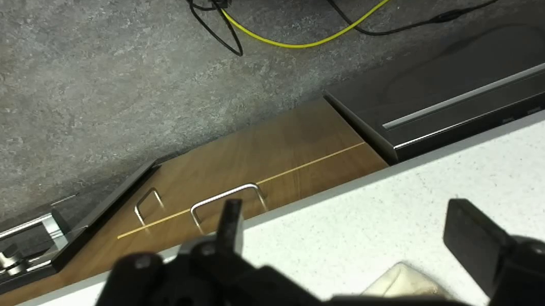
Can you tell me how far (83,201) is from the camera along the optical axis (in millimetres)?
1304

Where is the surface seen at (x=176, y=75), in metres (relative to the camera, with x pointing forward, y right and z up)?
(1.264, -0.323, 0.260)

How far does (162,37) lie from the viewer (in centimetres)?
122.7

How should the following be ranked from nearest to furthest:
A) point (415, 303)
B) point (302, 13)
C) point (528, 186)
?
point (415, 303) < point (528, 186) < point (302, 13)

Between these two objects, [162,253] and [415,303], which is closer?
[415,303]

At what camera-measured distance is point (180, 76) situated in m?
1.264

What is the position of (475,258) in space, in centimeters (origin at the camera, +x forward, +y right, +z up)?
(13.6, 7.3, -3.8)

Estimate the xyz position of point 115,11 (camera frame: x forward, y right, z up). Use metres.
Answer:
(1.205, -0.498, 0.450)

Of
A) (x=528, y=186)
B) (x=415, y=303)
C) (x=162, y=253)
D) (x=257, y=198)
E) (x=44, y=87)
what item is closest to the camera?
(x=415, y=303)

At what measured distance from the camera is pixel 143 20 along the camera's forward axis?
47.72 inches

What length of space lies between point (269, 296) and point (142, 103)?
130.5cm

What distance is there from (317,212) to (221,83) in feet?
3.031

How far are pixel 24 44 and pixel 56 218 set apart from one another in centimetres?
77.8

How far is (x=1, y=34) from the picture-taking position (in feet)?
4.061

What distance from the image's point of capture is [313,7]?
3.909 feet

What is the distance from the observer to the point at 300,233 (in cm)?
42.7

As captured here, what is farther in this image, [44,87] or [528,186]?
[44,87]

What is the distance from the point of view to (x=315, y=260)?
436mm

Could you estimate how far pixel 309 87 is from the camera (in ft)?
4.115

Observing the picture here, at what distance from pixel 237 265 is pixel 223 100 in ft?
3.951

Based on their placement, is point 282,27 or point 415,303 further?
point 282,27

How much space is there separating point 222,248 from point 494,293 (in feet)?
0.241

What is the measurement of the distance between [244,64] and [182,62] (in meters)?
0.206
